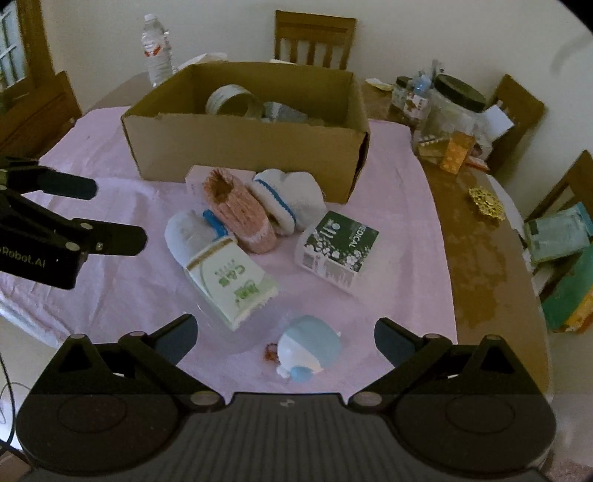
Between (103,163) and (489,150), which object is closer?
(103,163)

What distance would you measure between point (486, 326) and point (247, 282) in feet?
0.862

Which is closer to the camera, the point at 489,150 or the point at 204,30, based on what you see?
the point at 489,150

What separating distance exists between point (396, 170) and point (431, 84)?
0.725ft

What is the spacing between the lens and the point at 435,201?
1.148 ft

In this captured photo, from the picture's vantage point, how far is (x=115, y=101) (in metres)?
0.534

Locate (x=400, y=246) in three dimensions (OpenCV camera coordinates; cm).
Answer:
(13.1, -0.9, 29.7)

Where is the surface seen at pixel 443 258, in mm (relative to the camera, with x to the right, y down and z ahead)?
(185, 6, 289)

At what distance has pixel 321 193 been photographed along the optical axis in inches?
11.58

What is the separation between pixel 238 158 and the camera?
0.951ft

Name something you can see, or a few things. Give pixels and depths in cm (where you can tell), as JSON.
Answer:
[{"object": "green-white packet", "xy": [230, 278], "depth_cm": 19.7}, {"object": "water bottle", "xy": [158, 46]}, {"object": "small blue-white ball-like toy", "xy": [310, 347], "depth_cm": 18.8}, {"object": "dark medical box", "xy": [337, 247], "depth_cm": 24.0}, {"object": "open cardboard box", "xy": [237, 148], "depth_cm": 27.9}, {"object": "pink knitted bootie", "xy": [241, 211], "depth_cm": 22.6}]

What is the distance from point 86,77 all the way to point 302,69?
1.924 m

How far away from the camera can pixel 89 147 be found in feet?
1.318

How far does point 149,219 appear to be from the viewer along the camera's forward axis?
0.304m

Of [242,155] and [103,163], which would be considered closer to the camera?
[242,155]

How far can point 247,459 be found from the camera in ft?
0.124

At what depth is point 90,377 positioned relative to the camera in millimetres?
53

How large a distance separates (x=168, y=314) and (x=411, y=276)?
0.248 metres
